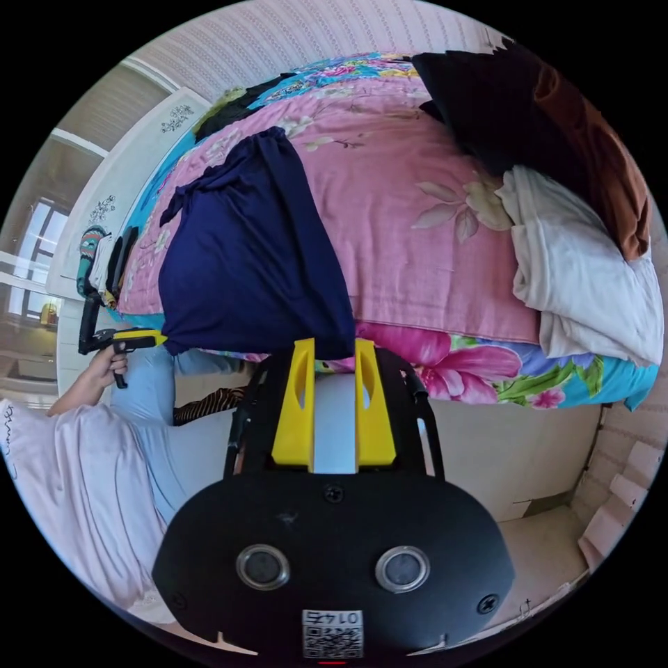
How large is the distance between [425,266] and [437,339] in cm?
7.5

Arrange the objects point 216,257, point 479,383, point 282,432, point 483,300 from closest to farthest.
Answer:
1. point 282,432
2. point 483,300
3. point 479,383
4. point 216,257

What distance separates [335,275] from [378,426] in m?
0.166

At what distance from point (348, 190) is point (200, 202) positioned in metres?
0.357

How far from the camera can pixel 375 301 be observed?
192mm

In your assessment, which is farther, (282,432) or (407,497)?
(282,432)

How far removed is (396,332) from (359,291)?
57mm

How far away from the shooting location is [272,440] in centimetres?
6.4

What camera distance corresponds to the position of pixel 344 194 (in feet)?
0.683

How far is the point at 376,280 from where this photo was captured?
190mm

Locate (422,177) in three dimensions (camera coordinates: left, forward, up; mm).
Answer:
(-111, 179, 206)

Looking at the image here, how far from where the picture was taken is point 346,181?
21.0 cm

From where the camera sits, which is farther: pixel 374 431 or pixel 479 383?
pixel 479 383

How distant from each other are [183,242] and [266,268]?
0.879 ft

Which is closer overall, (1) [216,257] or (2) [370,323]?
(2) [370,323]

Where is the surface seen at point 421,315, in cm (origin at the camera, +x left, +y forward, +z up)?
(-8.7, 18.2, 2.6)

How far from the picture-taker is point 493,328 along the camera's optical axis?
15.5 centimetres

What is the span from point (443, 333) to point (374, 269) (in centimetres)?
9.7

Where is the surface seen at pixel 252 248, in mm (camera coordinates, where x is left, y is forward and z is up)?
(117, 248, 134)

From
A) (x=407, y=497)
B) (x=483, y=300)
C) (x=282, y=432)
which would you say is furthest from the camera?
(x=483, y=300)

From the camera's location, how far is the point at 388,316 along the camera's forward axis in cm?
19.0

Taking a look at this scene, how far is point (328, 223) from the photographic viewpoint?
0.698 ft

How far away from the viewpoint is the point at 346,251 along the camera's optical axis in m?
0.202
